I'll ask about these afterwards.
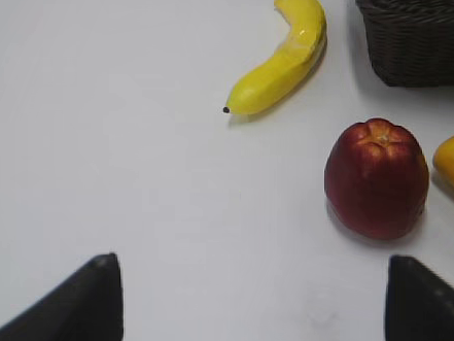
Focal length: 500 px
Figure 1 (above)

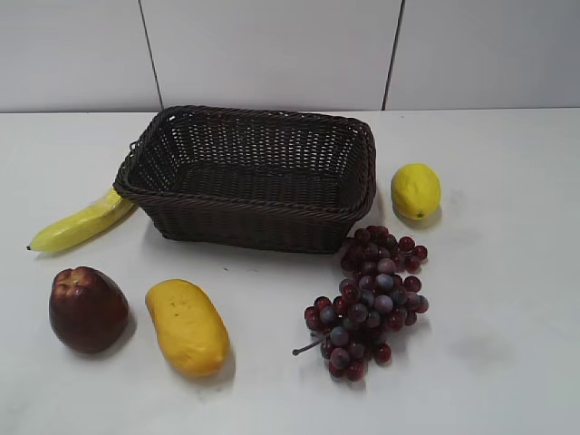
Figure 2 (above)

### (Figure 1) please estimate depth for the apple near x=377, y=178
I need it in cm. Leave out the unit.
32.0

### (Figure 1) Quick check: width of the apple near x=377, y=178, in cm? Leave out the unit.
6.8

